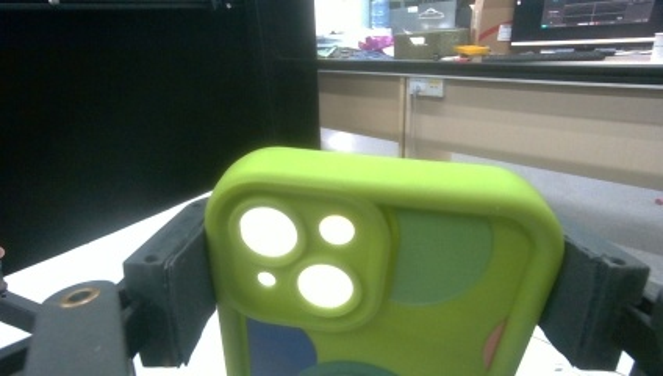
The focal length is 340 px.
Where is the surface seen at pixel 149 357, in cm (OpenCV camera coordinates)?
(-3.8, 3.5, 7.1)

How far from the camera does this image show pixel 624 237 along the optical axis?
1513mm

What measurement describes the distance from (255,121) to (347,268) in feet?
5.107

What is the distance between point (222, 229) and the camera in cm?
7.8

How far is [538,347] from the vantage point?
301 millimetres

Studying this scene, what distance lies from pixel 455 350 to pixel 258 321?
0.161ft

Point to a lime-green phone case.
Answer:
(383,265)

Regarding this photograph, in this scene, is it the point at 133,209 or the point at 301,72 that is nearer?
the point at 133,209

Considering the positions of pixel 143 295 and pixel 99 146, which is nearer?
pixel 143 295

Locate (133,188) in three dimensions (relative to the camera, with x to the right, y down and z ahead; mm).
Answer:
(-652, 2, 1117)

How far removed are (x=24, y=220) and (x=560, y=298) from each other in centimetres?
117.7

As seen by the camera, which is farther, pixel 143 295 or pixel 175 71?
pixel 175 71

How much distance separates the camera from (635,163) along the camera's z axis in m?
1.226

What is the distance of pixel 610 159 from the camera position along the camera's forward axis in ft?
4.165

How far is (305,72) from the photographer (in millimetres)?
1441

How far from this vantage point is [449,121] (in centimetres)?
162.4

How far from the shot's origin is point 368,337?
8.4 centimetres

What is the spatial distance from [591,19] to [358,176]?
1.989m
